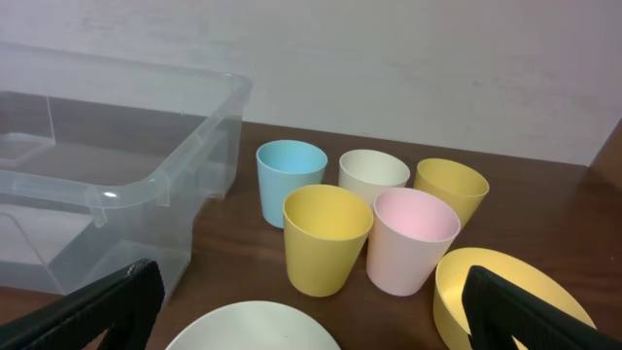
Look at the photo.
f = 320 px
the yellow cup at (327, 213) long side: 97 millimetres.
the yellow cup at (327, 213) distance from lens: 297 millimetres.
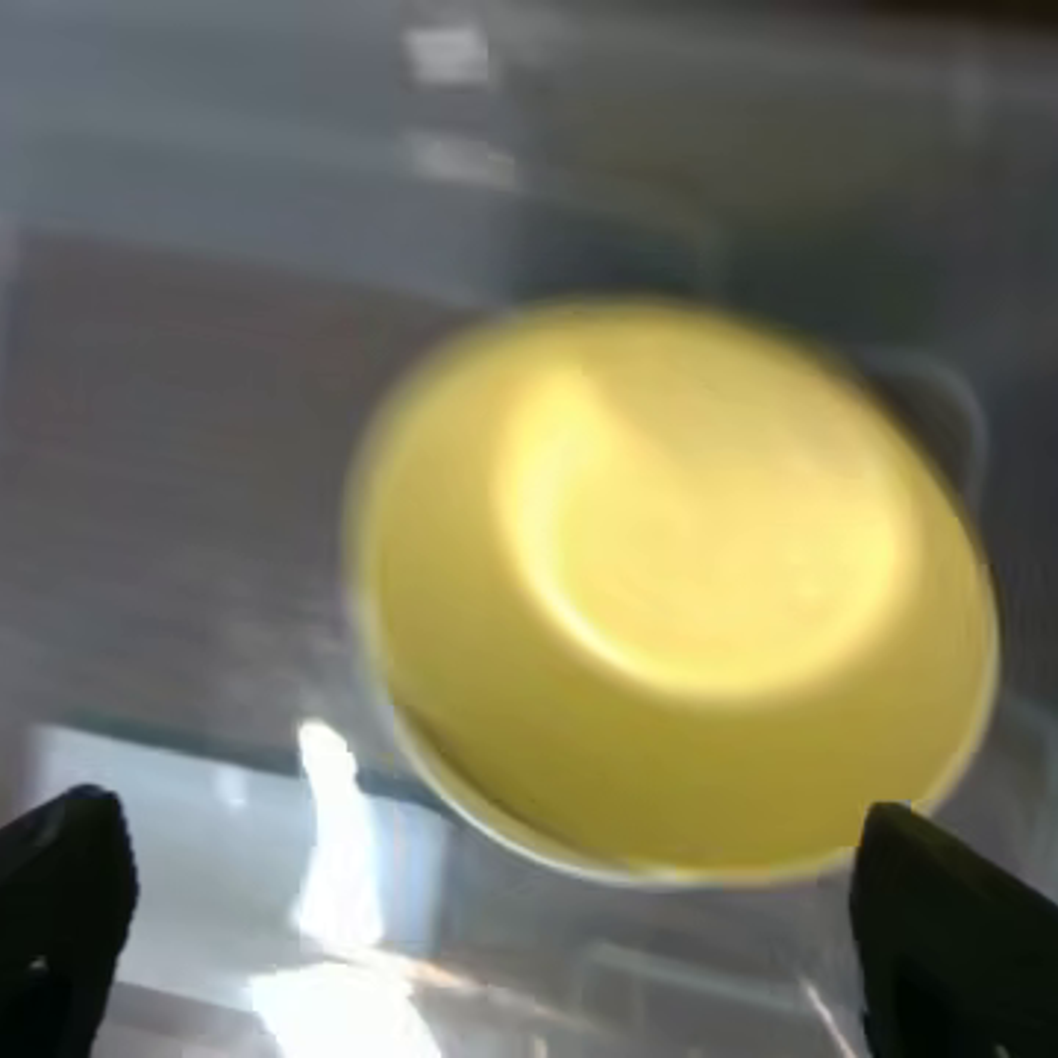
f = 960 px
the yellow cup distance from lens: 189 millimetres.
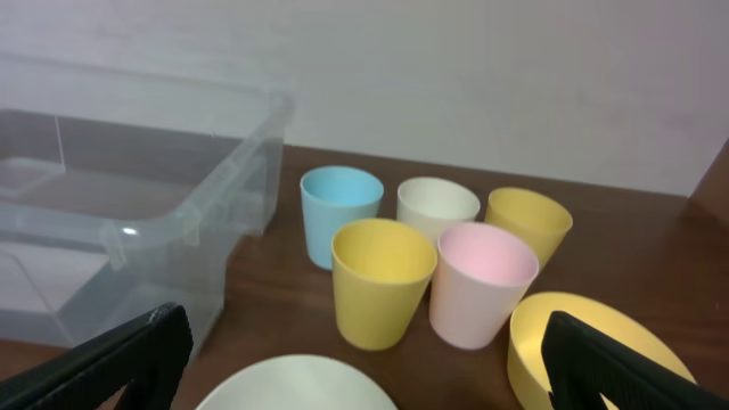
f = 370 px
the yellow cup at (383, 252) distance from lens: 296 millimetres.
